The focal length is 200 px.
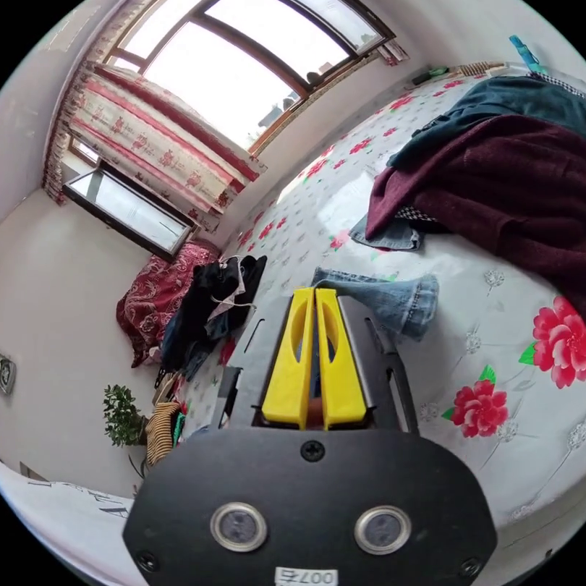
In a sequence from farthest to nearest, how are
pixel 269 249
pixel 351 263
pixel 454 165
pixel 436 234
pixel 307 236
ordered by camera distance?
1. pixel 269 249
2. pixel 307 236
3. pixel 351 263
4. pixel 436 234
5. pixel 454 165

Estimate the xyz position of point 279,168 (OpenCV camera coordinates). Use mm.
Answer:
(-142, -1178, 1740)

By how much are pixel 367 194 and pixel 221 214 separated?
174.1 centimetres

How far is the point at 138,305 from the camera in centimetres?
154.7

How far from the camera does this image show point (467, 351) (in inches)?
9.83

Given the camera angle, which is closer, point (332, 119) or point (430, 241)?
point (430, 241)

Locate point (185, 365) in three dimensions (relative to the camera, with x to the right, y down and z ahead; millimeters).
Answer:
(-692, 459, 1163)

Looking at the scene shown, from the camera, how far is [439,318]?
316mm

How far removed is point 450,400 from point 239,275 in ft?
2.996

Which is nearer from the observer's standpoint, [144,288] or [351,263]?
[351,263]

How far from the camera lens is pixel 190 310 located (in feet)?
2.777

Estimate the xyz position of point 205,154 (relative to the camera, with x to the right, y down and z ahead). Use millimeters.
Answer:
(-836, -1278, 1552)

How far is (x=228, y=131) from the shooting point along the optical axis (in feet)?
5.372

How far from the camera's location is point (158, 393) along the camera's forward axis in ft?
4.547

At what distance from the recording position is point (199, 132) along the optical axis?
1365 millimetres

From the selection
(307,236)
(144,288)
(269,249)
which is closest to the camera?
(307,236)

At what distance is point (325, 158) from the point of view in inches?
54.19

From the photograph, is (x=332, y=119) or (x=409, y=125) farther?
(x=332, y=119)

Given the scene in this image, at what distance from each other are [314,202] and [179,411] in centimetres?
144.7

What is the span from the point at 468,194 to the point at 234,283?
2.827ft

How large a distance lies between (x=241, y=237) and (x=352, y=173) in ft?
4.317

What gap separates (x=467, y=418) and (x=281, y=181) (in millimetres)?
2071

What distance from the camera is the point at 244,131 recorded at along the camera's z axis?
1656mm
